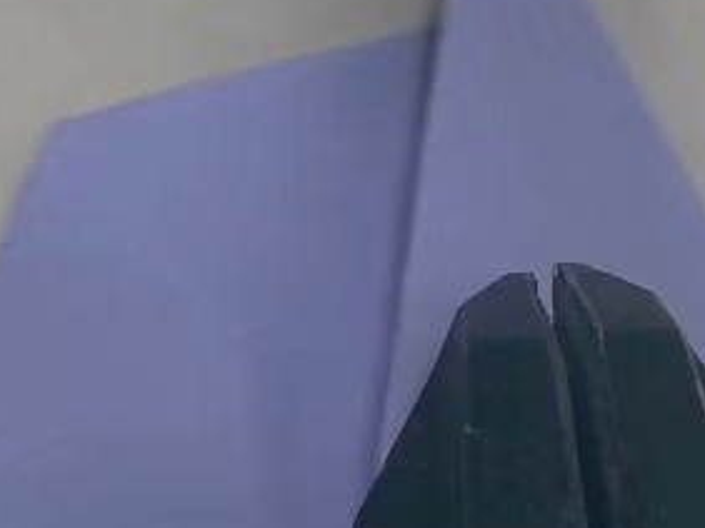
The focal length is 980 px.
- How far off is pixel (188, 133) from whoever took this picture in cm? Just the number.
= 12.1
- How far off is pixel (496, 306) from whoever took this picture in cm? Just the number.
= 8.1
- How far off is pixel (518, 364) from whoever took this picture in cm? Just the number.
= 7.3
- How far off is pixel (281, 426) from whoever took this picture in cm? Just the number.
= 10.4
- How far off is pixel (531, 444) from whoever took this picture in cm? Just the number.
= 6.7
